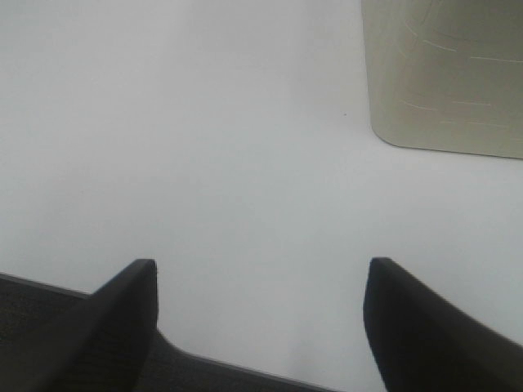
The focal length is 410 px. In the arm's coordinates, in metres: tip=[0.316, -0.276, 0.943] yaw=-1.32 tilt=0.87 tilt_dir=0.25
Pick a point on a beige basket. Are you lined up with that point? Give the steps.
Beige basket: at (445, 73)
Where the gripper would land, going straight down: (255, 363)
Gap right in the image ≈ 0.158 m
Gap up in the image ≈ 0.213 m
Image right, in the arm's axes = (cos(yaw), sin(yaw)) = (cos(-1.32), sin(-1.32)) = (0.248, -0.969)
Image up, in the arm's axes = (-sin(yaw), cos(yaw)) = (0.969, 0.248)
Move = gap right * image right + gap up * image up = 0.158 * (0.248, -0.969) + 0.213 * (0.969, 0.248) = (0.246, -0.100) m
New position = tip + move = (0.316, -0.276) + (0.246, -0.100) = (0.562, -0.376) m
Length of the move = sqrt(0.246^2 + (-0.100)^2) = 0.266 m
Lined up (within 0.02 m)? 0.266 >= 0.02, so no
